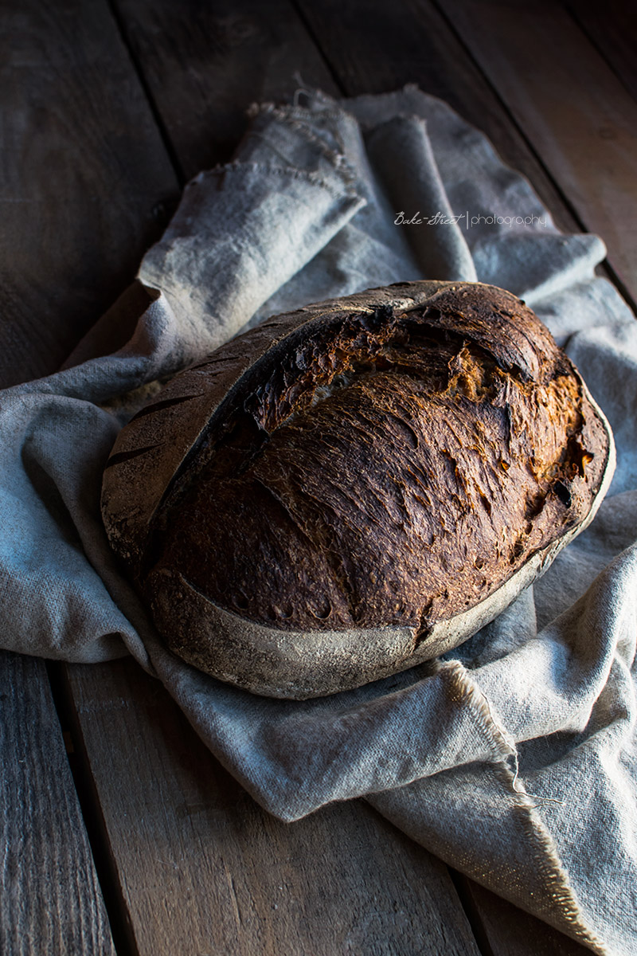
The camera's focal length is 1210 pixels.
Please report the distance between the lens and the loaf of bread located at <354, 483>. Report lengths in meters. 0.575 meters.
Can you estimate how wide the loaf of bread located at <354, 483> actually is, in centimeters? 18.1 centimeters.
